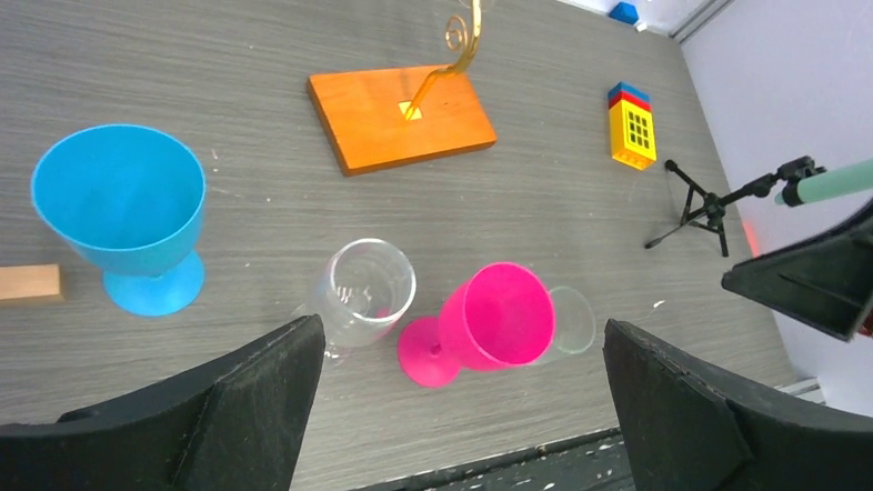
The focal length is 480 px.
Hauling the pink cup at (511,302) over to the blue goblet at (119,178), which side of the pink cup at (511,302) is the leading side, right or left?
Left.
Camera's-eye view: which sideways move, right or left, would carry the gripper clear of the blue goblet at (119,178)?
Right.
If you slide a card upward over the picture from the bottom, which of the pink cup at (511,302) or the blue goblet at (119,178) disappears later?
The blue goblet.
